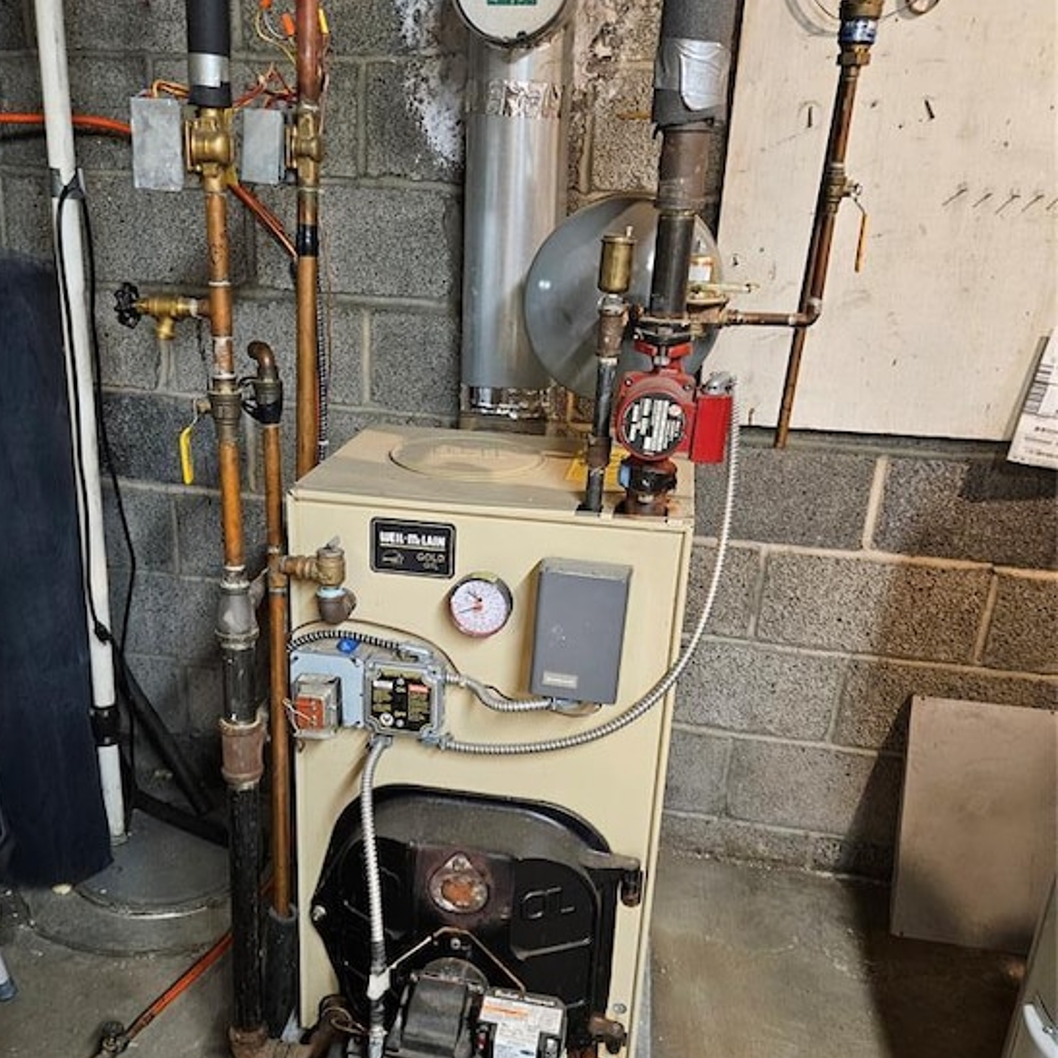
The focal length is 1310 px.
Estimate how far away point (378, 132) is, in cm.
226.8
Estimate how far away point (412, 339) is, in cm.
238.4
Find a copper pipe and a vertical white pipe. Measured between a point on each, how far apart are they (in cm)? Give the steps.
Copper pipe: pixel (277, 668), depth ≈ 186.0 cm
Vertical white pipe: pixel (72, 279), depth ≈ 230.4 cm
Offset in the image plane ≈ 78.2 cm
Depth offset = 230.4 - 186.0 = 44.4 cm
Distance = √(offset in the image plane² + depth offset²) = √(78.2² + 44.4²) = 89.9 cm
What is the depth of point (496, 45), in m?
1.987
